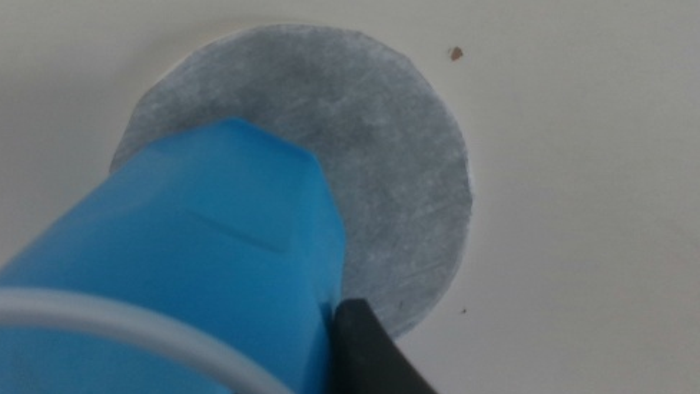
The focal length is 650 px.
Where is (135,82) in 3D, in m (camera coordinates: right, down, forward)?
(-0.056, -0.030, 0.166)

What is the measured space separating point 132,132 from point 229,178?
1.48 inches

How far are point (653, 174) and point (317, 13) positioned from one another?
0.100 metres

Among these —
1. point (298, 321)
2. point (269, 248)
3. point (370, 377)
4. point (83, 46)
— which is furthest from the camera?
point (83, 46)

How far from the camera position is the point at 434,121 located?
0.563 ft

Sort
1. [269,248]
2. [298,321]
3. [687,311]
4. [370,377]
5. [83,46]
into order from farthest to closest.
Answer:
[687,311], [83,46], [269,248], [298,321], [370,377]

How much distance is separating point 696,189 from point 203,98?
13.5 centimetres

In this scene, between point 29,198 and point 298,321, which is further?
point 29,198

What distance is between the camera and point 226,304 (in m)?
0.122

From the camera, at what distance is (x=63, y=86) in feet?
0.537

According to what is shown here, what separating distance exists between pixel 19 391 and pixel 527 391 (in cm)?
13.4

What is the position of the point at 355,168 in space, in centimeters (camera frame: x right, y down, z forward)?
(0.1, -0.8, 17.1)

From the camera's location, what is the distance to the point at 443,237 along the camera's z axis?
177mm

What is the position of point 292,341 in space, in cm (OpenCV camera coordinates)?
(-0.9, 2.4, 10.5)

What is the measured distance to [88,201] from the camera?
0.162m

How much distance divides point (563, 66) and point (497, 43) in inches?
0.72

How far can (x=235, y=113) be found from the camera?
0.545ft

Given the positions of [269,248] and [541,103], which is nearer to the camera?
[269,248]

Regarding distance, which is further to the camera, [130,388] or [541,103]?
[541,103]

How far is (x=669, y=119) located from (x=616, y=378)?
0.245 ft

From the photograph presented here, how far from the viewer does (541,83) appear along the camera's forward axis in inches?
6.81

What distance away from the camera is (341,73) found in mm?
167

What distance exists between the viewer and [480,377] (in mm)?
188
